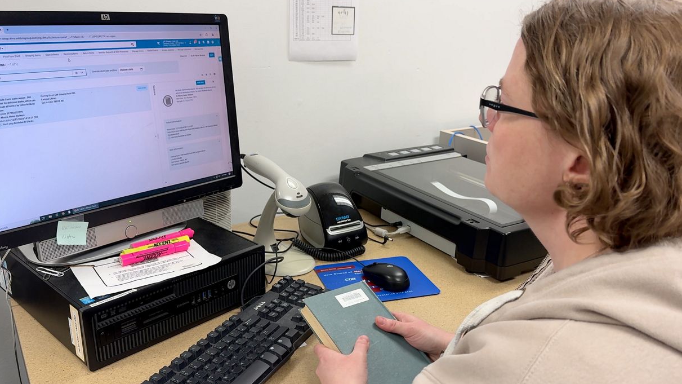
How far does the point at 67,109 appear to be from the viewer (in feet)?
2.81

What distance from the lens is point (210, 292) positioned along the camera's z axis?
952 millimetres

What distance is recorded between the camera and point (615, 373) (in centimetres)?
51

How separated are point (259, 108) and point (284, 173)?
0.35 meters

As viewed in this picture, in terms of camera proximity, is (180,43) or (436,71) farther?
(436,71)

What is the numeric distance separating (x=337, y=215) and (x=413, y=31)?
0.70 metres

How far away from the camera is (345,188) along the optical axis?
59.7 inches

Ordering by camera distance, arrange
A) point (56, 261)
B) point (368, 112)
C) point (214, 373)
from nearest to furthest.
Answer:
1. point (214, 373)
2. point (56, 261)
3. point (368, 112)

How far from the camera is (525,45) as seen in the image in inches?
26.7

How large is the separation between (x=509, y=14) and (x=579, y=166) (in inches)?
52.6

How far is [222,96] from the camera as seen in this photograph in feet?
3.48

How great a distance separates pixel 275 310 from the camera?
0.92 metres

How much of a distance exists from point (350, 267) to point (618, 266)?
68cm

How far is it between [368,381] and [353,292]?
191 mm

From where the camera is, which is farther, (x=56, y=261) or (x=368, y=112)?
(x=368, y=112)

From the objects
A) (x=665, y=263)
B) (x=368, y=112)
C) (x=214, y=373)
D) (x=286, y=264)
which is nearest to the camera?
(x=665, y=263)

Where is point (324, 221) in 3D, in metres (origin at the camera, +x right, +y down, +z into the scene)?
(-0.04, 0.07, 1.20)

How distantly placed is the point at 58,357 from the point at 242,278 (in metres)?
0.32

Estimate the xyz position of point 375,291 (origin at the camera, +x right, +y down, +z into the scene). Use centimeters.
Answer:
(7, 20, 109)

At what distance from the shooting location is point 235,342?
32.9 inches

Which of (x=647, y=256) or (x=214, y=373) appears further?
(x=214, y=373)

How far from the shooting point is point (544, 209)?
27.9 inches

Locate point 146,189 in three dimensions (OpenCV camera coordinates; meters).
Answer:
(-0.36, 0.00, 0.98)
